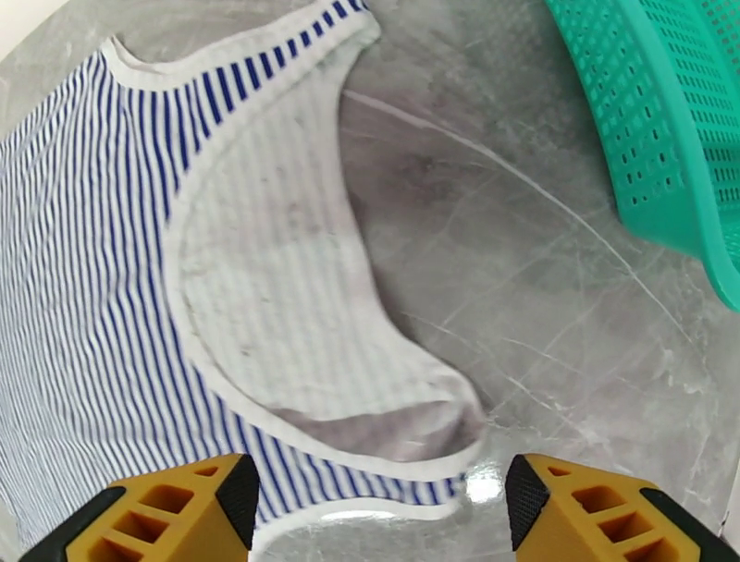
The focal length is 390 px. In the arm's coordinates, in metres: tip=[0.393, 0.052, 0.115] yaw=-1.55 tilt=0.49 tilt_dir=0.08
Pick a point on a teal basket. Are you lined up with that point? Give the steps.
Teal basket: pixel (656, 61)
Going straight down, the gripper lands at: (392, 382)
Error right in the image ≈ 0.094 m
Error up in the image ≈ 0.124 m
Image right, in the arm's axes = (cos(yaw), sin(yaw)) = (cos(-1.55), sin(-1.55)) = (0.021, -1.000)
Image up, in the arm's axes = (-sin(yaw), cos(yaw)) = (1.000, 0.021)
Move = error right × image right + error up × image up = 0.094 × (0.021, -1.000) + 0.124 × (1.000, 0.021) = (0.126, -0.091) m
Goal = tip + move = (0.393, 0.052) + (0.126, -0.091) = (0.519, -0.039) m
Length of the move = √(0.126² + (-0.091)²) = 0.155 m
Lined up (within 0.02 m)? 0.155 ≥ 0.02, so no
